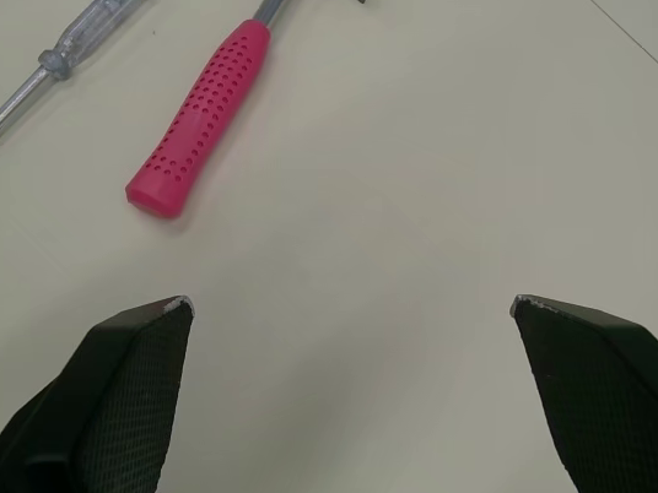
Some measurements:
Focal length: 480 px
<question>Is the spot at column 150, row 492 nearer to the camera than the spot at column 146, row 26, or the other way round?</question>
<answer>The spot at column 150, row 492 is closer to the camera.</answer>
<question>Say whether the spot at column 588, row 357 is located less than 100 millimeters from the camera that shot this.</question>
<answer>yes</answer>
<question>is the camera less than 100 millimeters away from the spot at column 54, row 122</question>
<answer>no</answer>
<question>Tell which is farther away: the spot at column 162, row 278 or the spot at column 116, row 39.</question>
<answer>The more distant is the spot at column 116, row 39.</answer>
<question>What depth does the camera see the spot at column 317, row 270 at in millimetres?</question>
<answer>192 millimeters or so.</answer>
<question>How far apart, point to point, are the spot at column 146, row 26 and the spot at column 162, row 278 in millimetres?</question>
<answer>About 118 millimeters apart.</answer>
